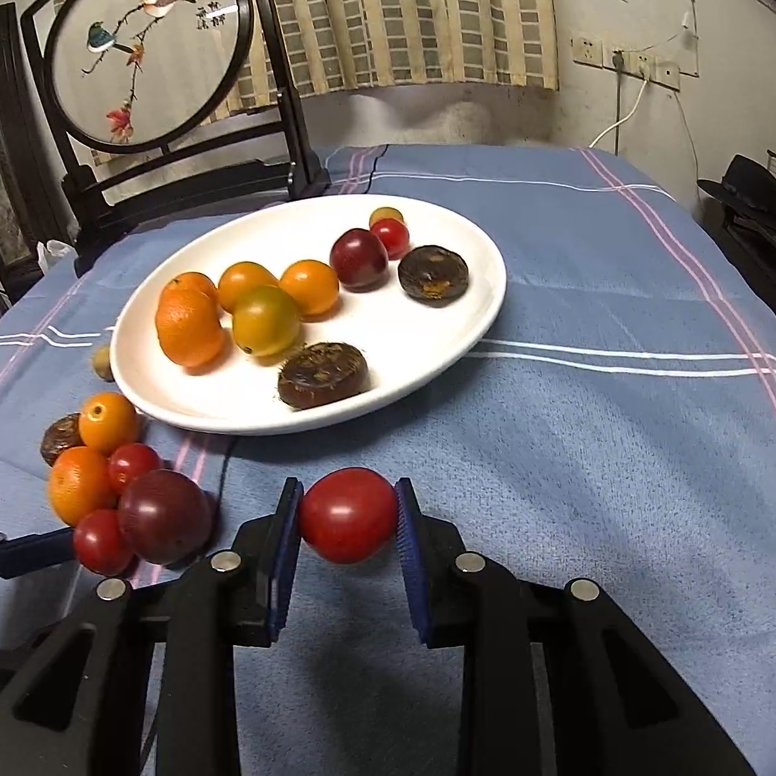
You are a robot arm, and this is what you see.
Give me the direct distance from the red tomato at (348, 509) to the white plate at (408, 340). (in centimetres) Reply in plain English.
The Euclidean distance from the red tomato at (348, 509) to the white plate at (408, 340) measures 12.8 centimetres.
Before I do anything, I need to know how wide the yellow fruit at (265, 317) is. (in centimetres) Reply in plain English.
The yellow fruit at (265, 317) has a width of 3.7 centimetres.
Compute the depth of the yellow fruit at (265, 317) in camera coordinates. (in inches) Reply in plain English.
Along the camera's viewing axis, the yellow fruit at (265, 317) is 7.7 inches out.
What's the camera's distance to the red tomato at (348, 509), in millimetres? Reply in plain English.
The camera sees the red tomato at (348, 509) at a depth of 104 millimetres.
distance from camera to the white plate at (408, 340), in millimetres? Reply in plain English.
From the viewpoint of this photo, the white plate at (408, 340) is 212 millimetres away.
